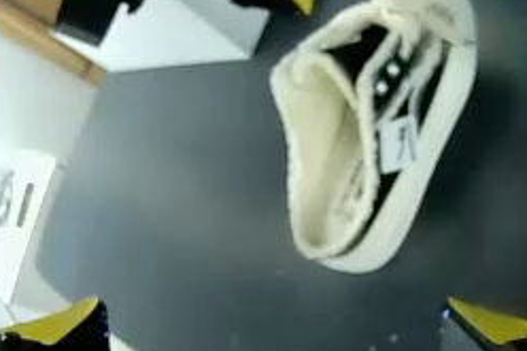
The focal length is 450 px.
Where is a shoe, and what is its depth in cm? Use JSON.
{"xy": [379, 109], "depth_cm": 28.1}
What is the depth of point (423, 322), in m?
0.283
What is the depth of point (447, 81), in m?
0.315
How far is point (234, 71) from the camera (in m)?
0.537
